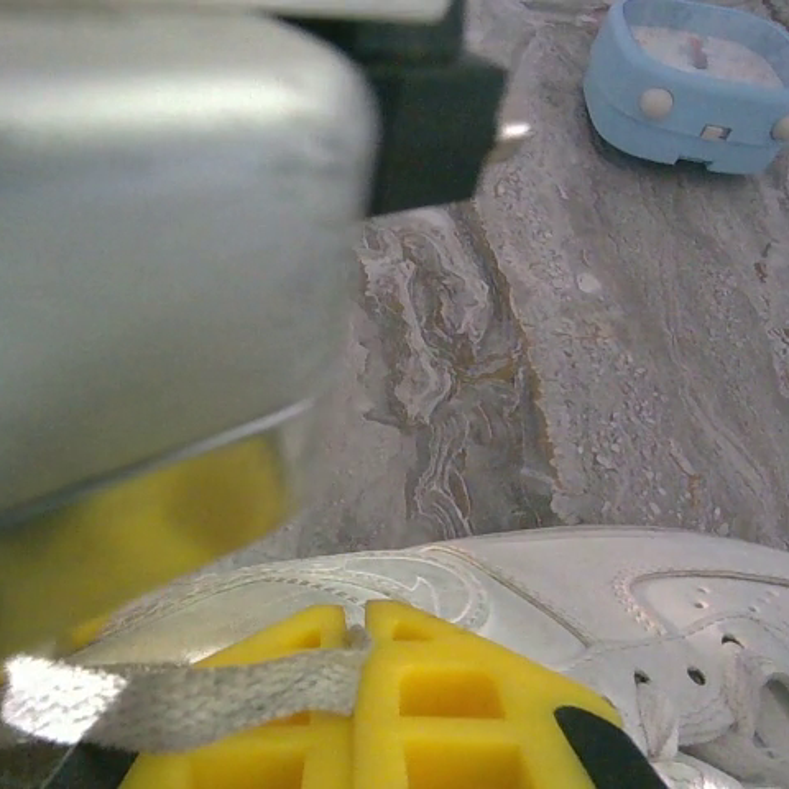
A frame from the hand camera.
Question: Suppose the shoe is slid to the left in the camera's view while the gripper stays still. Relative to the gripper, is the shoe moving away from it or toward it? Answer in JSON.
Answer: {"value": "toward it"}

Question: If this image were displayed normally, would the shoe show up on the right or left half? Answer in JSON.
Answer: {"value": "right"}

